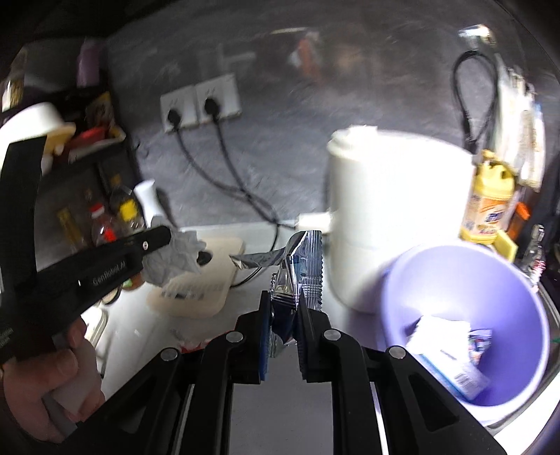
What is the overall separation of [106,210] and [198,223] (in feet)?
0.802

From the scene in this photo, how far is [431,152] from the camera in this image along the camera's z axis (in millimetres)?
179

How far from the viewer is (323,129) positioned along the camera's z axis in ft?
1.223

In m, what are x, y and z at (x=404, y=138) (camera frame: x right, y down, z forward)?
(0.176, -0.145, 0.243)

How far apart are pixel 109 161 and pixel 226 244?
0.410 meters

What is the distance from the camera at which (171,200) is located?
48.7 centimetres

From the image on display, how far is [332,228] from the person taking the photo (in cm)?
31.1

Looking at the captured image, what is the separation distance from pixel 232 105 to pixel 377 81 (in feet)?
0.941

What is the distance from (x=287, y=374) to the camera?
25.3 cm

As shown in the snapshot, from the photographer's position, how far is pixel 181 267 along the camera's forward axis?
0.584 feet

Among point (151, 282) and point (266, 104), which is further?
point (266, 104)

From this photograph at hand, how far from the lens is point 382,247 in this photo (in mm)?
236

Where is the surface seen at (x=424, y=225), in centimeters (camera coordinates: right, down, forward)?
(16.7, -1.6, 20.7)

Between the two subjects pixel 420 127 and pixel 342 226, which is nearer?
pixel 342 226

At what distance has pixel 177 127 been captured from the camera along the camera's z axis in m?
0.374

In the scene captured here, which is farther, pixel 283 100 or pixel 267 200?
pixel 267 200

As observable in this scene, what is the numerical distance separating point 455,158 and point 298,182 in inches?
12.45

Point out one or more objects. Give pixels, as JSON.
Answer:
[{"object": "foil wrapper", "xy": [298, 266]}, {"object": "lavender bin", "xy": [518, 280]}]
